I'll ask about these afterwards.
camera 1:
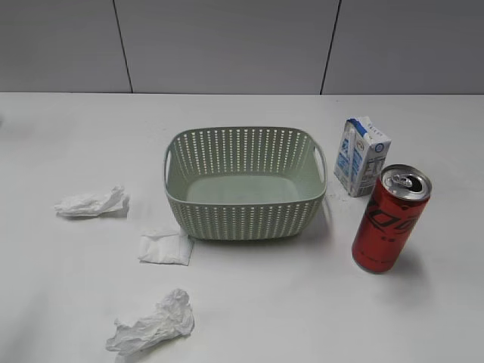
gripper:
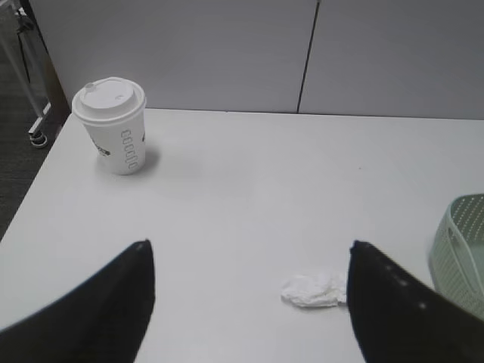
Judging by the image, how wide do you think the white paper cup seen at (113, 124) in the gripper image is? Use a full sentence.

In reality, the white paper cup seen at (113, 124) in the gripper image is 73 mm wide.

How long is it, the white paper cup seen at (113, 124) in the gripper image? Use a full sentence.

Measured along its longest side, the white paper cup seen at (113, 124) in the gripper image is about 124 mm.

